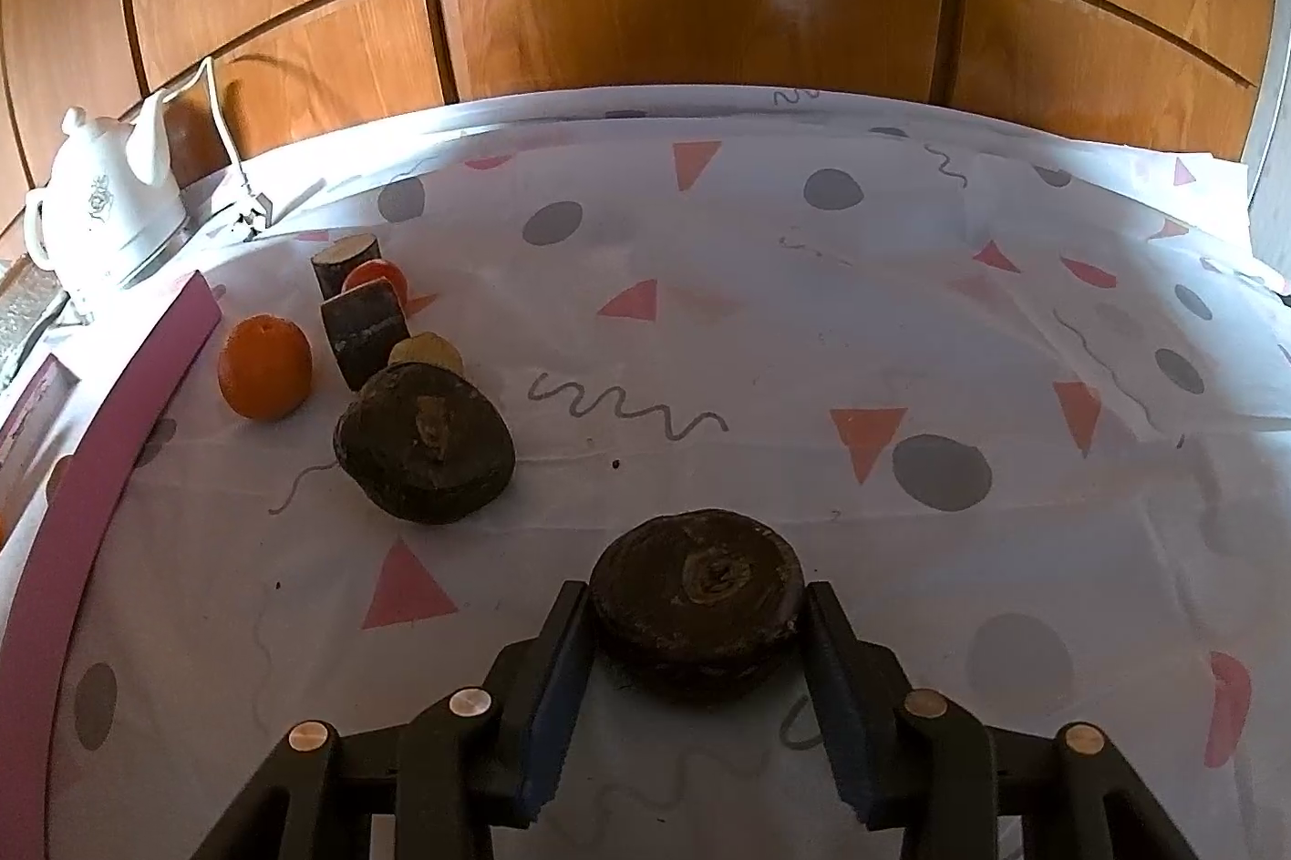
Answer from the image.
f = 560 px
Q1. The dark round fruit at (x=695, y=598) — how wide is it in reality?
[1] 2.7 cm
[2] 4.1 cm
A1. [2] 4.1 cm

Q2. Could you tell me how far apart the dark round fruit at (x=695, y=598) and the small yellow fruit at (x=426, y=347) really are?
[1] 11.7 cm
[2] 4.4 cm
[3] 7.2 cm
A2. [1] 11.7 cm

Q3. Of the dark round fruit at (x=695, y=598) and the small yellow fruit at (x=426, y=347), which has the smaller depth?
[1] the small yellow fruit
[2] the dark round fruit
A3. [2] the dark round fruit

